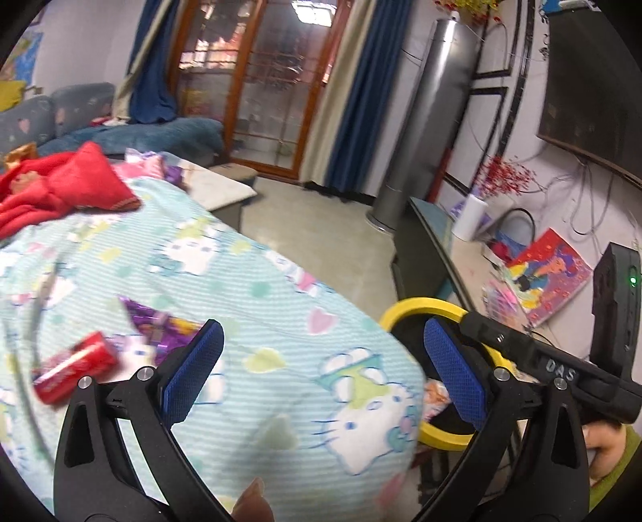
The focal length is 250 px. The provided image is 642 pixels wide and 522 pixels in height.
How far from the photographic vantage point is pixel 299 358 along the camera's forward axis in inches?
7.96

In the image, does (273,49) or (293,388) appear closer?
(293,388)

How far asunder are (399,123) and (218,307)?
6.853 feet

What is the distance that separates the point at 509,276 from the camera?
73.0 centimetres

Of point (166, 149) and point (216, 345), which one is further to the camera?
point (166, 149)

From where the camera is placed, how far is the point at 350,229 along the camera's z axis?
5.700 feet

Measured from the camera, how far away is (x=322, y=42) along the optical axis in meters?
1.633

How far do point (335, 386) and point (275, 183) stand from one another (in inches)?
84.02

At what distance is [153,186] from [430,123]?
168.2 centimetres

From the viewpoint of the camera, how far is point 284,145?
2.209 meters

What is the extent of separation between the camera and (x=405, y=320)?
39.2cm

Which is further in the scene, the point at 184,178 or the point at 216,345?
the point at 184,178

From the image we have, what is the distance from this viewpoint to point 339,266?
1345 millimetres

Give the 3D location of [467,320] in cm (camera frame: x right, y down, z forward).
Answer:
(10.9, 4.8, 15.7)

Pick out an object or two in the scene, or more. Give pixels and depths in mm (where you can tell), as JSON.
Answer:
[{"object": "red wrapper", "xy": [74, 372]}, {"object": "blanket", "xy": [257, 281], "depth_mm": 266}]

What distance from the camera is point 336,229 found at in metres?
1.700

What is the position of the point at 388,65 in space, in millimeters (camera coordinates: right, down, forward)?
(528, -1491, 1462)

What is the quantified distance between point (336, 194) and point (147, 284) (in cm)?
209.8
